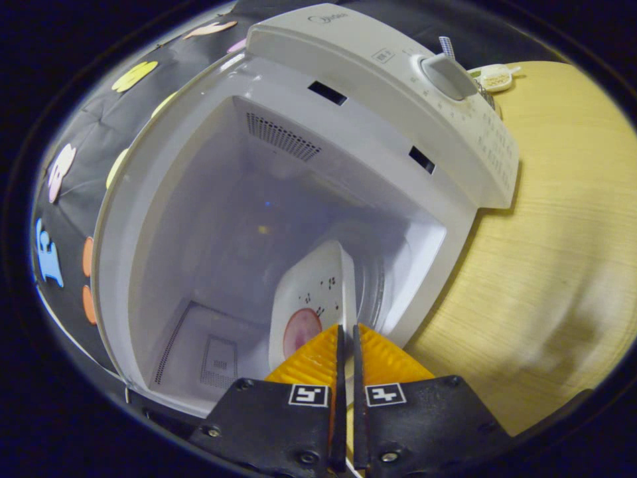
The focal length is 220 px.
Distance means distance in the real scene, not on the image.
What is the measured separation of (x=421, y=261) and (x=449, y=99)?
0.136 m

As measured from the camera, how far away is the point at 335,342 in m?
0.109

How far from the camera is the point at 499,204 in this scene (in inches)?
4.98

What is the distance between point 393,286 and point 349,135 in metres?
0.133

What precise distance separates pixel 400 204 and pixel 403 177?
0.030 meters

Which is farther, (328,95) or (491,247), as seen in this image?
(491,247)

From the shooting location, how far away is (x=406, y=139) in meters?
0.118

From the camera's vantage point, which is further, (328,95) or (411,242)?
(411,242)

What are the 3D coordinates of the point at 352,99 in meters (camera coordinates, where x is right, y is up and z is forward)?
(0.018, 0.096, 0.102)

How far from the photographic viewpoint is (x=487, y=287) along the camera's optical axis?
12.4cm

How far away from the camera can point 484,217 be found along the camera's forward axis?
0.515 feet

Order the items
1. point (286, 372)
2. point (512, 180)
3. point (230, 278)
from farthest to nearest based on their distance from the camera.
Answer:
1. point (230, 278)
2. point (512, 180)
3. point (286, 372)

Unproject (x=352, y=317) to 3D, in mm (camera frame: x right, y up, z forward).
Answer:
(22, -61, 137)

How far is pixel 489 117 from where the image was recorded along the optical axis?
9.4 centimetres

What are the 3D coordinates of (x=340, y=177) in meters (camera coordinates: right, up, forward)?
(0.016, 0.053, 0.155)

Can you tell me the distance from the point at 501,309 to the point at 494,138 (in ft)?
0.475

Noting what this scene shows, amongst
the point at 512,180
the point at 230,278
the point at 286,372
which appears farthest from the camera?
the point at 230,278

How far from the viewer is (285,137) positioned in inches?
4.94

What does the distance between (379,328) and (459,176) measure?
5.88 inches

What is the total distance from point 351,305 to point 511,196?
0.165 meters

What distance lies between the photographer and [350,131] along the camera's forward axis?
0.354 ft

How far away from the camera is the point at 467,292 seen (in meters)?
0.141

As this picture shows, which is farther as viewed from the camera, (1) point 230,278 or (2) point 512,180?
(1) point 230,278
